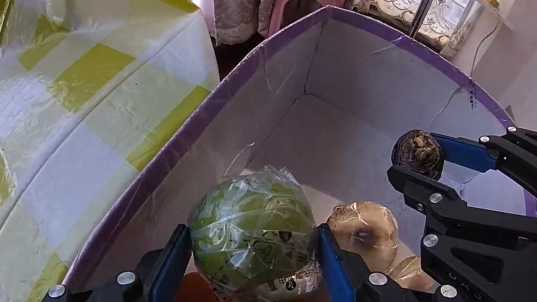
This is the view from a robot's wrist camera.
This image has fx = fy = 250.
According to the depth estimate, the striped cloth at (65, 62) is 14.4 cm from the camera.
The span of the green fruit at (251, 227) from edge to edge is 5.3 cm.
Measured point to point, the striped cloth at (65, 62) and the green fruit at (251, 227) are 18.8 cm apart.
